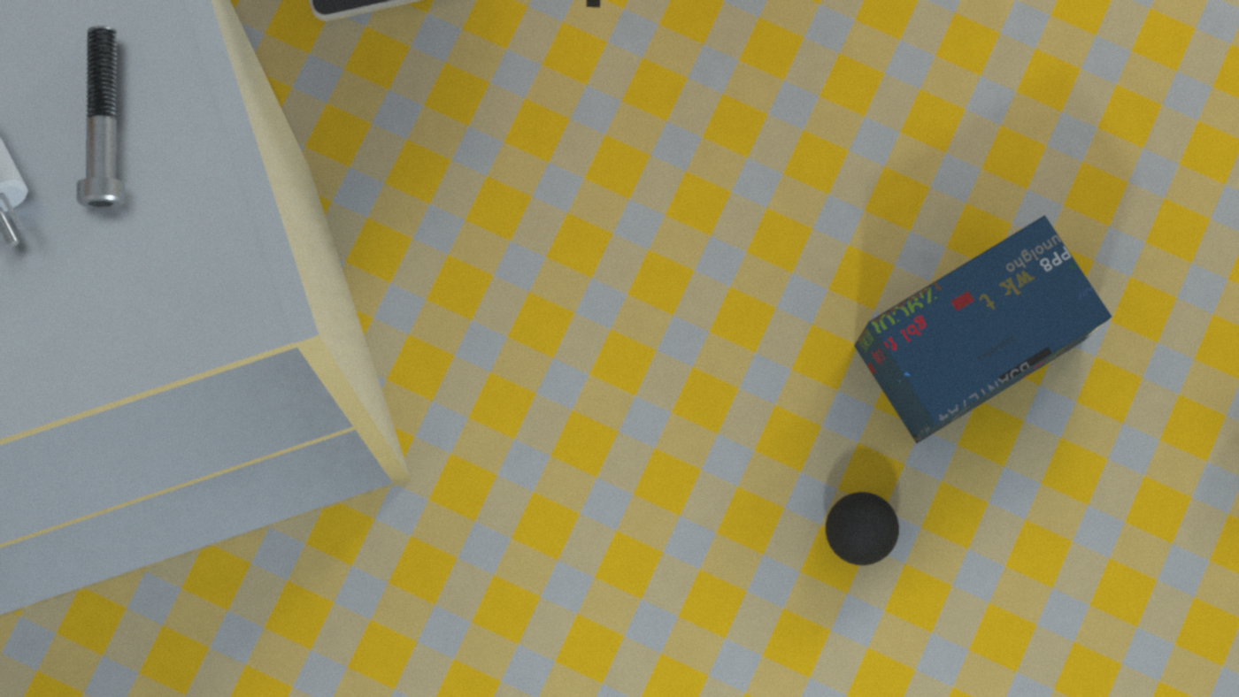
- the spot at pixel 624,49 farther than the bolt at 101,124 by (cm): 50
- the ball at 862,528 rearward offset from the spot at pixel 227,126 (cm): 38
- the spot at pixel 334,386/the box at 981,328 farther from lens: box at 981,328
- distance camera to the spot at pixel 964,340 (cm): 127
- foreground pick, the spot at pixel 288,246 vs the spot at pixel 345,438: spot at pixel 288,246
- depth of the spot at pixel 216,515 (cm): 131
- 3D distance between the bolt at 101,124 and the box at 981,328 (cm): 57
